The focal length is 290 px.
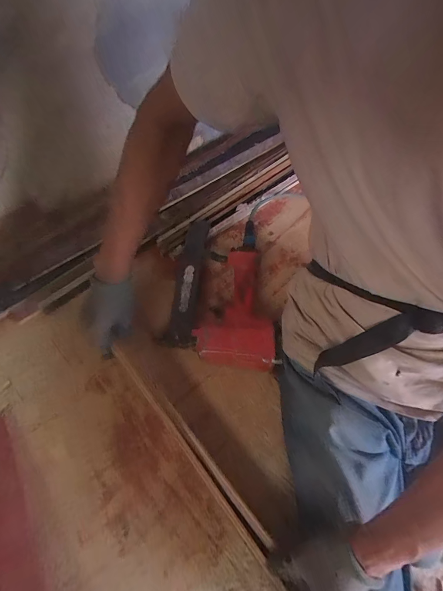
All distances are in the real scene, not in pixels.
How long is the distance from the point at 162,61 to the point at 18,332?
26.07 inches

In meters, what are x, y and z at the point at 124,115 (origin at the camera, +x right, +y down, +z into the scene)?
(-0.217, -0.403, 0.649)

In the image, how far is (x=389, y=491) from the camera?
414 mm

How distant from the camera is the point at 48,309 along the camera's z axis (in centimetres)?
57.5

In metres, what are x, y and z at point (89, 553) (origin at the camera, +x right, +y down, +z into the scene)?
(-0.191, 0.373, 0.419)

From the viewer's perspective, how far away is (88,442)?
19.05 inches

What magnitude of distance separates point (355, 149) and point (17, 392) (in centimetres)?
62.1

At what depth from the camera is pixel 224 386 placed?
21.40 inches

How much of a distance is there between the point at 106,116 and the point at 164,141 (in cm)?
34.7

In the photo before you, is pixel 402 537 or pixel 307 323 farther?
pixel 307 323

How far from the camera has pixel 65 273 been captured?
2.048 ft

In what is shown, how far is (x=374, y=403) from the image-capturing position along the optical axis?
0.43 m

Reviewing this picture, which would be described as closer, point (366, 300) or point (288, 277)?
point (366, 300)

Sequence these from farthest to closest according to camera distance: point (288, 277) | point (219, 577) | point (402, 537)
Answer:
point (288, 277), point (219, 577), point (402, 537)

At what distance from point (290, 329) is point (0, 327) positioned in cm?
55.3

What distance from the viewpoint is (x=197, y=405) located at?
522mm

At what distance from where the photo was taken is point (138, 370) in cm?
52.1

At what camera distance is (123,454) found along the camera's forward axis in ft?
1.57

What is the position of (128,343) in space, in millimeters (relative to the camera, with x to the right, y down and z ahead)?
(-167, 85, 517)

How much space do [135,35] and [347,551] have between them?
820 millimetres

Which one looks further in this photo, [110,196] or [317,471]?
[110,196]

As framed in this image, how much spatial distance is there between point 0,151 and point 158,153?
345 millimetres

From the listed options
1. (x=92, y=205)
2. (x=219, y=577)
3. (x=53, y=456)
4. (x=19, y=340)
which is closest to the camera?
(x=219, y=577)
